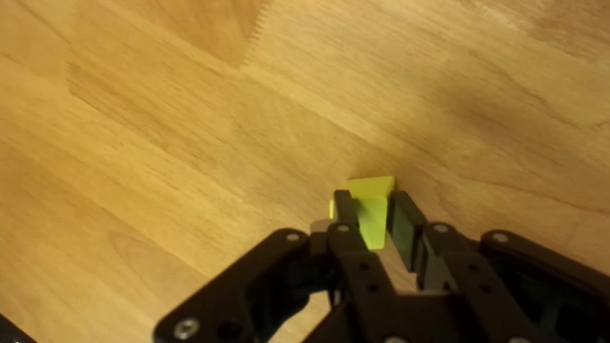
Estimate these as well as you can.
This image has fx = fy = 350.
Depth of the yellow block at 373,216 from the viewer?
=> It's 6.8in away.
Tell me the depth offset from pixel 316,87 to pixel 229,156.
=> My estimate is 1.3in.
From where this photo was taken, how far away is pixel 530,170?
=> Close to 6.8in.
